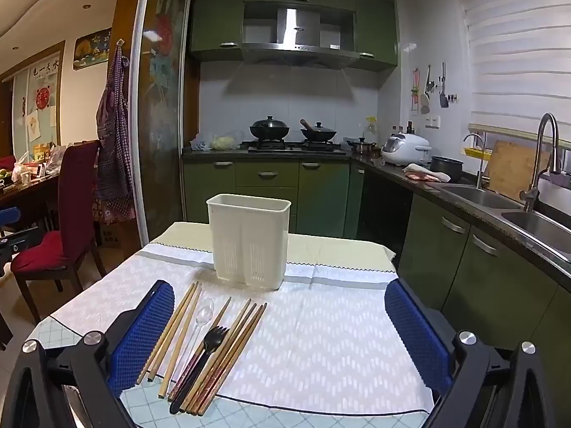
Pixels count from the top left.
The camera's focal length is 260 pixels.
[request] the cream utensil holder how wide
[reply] 14.1 cm
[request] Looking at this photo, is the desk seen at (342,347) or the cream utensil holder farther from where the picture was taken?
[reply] the cream utensil holder
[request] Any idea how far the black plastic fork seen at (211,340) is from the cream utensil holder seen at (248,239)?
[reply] 18.3 cm
